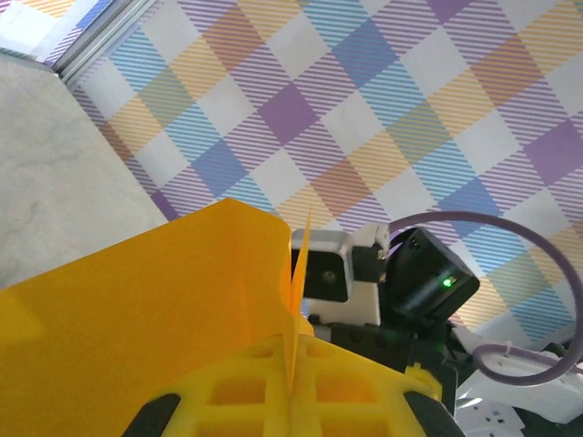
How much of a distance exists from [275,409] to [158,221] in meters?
0.64

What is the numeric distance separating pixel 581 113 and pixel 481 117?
167mm

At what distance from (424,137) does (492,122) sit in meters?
0.12

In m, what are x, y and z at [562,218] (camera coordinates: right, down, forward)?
(0.520, -0.003, 0.665)

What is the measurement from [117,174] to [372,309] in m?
0.55

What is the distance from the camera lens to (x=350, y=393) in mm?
73

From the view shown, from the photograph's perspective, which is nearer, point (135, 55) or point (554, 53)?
point (554, 53)

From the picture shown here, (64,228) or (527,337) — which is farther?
(527,337)

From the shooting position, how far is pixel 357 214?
711 mm

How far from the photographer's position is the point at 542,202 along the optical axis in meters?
0.66

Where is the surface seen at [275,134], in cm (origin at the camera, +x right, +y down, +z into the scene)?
(-2.1, -16.8, 70.3)

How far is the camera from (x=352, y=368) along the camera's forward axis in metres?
0.07

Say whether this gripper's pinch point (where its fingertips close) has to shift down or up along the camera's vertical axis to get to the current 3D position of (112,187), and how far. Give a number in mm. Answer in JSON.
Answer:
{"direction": "up", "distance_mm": 90}

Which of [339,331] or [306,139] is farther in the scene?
[306,139]

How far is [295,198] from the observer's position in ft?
2.37

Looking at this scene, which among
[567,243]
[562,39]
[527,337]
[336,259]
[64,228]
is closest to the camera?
[336,259]

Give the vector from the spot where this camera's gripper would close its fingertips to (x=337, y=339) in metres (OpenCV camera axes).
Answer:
(0.032, 0.042, 0.139)

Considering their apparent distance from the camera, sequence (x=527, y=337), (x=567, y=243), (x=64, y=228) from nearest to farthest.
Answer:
(x=64, y=228) < (x=567, y=243) < (x=527, y=337)

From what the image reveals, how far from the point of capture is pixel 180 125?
72.6cm

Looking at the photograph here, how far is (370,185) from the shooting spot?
0.70m

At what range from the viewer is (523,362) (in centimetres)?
36.0

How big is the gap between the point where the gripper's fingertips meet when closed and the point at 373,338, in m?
0.15

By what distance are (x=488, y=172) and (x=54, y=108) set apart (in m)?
0.77

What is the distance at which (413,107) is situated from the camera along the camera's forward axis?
2.162 ft

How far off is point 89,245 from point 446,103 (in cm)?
63.3

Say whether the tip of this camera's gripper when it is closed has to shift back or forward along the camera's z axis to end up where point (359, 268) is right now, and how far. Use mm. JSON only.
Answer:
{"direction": "forward", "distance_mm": 129}

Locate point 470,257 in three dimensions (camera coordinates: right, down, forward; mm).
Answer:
(362, 74, 699)
